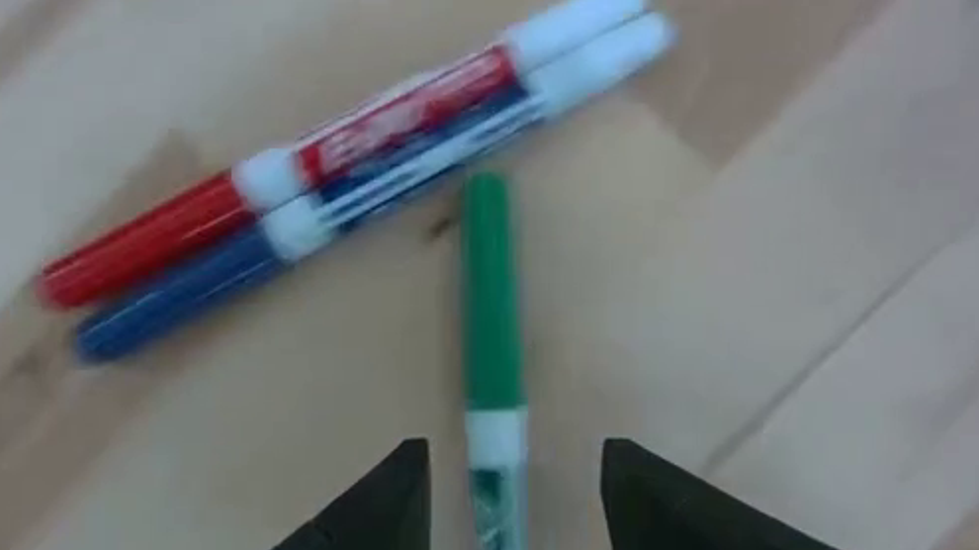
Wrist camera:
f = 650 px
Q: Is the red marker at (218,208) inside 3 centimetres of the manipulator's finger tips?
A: No.
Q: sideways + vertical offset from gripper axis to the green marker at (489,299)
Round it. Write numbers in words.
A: Left by zero centimetres / up by two centimetres.
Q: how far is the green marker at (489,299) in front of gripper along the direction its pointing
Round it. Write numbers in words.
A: Three centimetres.
